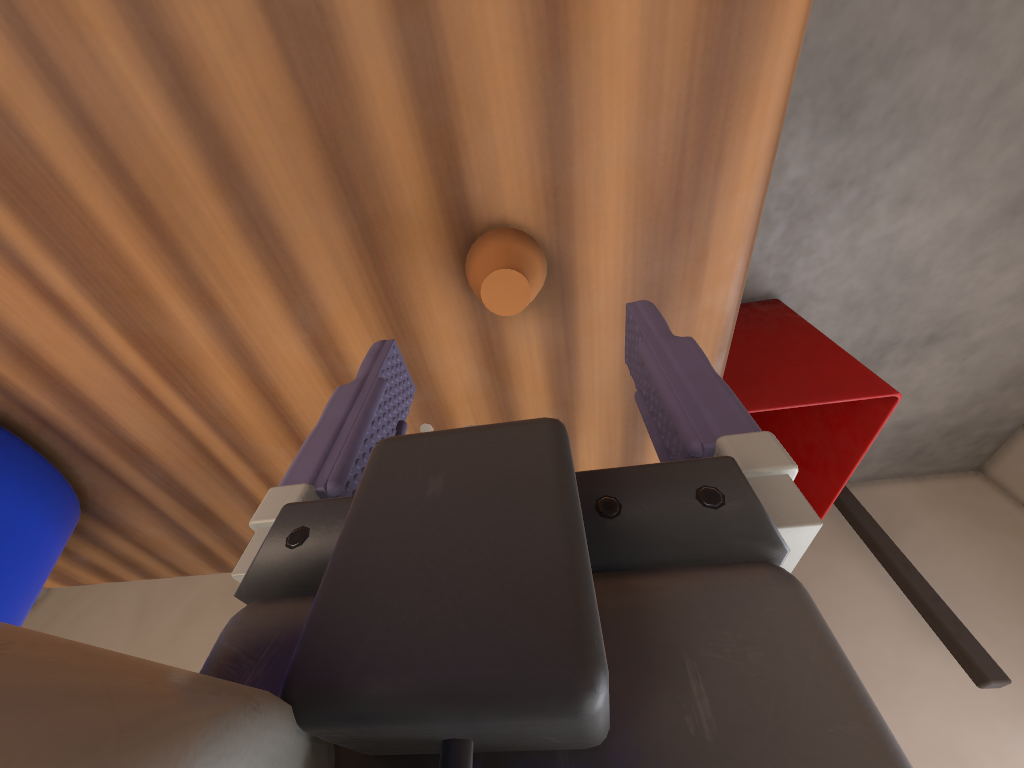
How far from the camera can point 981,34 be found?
748mm

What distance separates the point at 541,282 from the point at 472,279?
0.035m

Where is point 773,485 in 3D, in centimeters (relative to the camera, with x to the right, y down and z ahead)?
(5.4, 2.1, 7.5)

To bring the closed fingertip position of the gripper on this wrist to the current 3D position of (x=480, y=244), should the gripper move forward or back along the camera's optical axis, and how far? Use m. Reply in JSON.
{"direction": "forward", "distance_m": 0.025}

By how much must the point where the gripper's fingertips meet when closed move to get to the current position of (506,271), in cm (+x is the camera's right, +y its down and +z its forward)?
(-0.3, -3.6, 1.0)

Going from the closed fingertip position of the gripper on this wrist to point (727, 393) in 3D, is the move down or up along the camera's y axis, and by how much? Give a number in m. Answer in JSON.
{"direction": "down", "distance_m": 0.018}

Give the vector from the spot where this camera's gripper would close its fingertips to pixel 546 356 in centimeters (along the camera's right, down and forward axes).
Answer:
(2.2, -0.3, 8.0)

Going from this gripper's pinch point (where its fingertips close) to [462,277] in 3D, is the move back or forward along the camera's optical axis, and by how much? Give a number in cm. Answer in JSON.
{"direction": "forward", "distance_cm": 4.7}

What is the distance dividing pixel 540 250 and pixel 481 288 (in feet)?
0.132

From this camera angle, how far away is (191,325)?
0.223m

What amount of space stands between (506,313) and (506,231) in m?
0.041

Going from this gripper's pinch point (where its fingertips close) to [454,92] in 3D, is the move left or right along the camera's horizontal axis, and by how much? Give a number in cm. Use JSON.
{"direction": "left", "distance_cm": 2.4}

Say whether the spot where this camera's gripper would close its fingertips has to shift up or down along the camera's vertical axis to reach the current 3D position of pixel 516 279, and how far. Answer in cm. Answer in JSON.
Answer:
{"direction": "up", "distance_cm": 3.3}

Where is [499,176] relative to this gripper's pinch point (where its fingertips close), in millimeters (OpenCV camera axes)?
(-6, -83, 16)

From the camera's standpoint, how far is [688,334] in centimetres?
22.8

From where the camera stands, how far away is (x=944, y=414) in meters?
1.413

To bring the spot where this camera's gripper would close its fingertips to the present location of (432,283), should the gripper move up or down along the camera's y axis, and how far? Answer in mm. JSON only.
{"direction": "up", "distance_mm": 42}

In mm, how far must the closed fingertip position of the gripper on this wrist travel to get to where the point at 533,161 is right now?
90

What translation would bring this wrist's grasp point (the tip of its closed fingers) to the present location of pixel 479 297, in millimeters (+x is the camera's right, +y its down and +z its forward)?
(-17, -30, 32)

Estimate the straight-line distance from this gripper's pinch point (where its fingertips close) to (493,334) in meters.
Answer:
0.073
